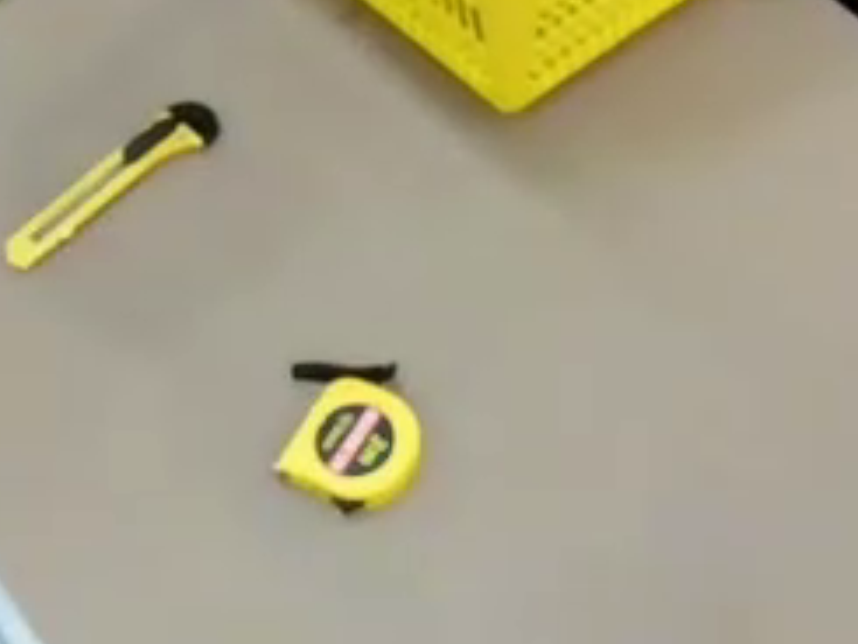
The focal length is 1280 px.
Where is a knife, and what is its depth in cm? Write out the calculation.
Location: (113, 183)
Endpoints: (5, 253), (213, 110)
Size in the image = √((213 - 5)² + (253 - 110)²) = 252 px
Actual size ≈ 14.9 cm
Distance = focal length × actual size / size in the image = 1280 × 14.9 / 252 = 75.7 cm
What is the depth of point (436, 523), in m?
0.618
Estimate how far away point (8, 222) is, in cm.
75.1
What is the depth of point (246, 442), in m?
0.662
